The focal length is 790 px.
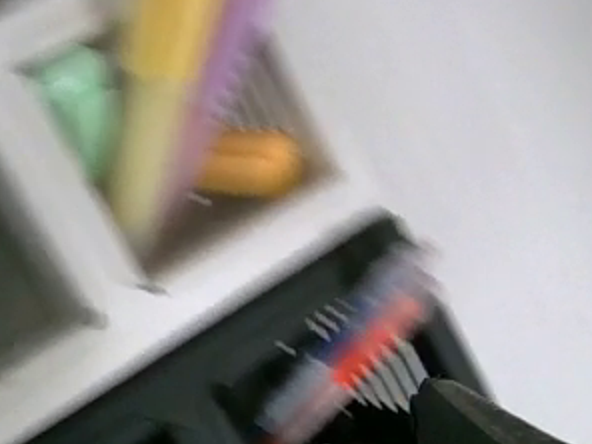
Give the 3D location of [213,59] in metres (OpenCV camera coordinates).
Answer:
(-0.025, -0.047, 0.236)

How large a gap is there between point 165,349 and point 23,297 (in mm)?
66

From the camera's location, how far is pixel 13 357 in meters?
0.215

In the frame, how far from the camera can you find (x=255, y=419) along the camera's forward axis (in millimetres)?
297

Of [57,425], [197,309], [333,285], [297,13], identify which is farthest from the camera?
[297,13]

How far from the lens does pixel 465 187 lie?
17.26 inches

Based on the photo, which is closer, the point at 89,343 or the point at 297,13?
the point at 89,343

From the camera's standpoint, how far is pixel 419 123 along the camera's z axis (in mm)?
431

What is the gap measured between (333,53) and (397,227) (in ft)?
0.566

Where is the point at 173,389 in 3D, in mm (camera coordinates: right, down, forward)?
(-37, 50, 228)

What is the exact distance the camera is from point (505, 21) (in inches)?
18.15

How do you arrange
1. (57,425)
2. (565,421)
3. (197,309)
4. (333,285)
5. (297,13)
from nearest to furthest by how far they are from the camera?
(57,425), (197,309), (333,285), (297,13), (565,421)

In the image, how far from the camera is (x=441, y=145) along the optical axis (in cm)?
43.5

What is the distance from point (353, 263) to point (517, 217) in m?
0.219

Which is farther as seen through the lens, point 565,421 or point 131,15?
point 565,421

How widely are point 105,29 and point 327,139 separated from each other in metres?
0.078

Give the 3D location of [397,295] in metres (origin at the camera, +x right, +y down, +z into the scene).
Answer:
(0.031, 0.023, 0.250)

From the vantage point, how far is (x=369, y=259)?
0.853 feet

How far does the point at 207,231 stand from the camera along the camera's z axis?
262 millimetres

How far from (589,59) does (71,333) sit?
0.373m

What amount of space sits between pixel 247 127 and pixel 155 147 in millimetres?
44

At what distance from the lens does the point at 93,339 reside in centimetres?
22.1

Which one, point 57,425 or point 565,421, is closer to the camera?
point 57,425
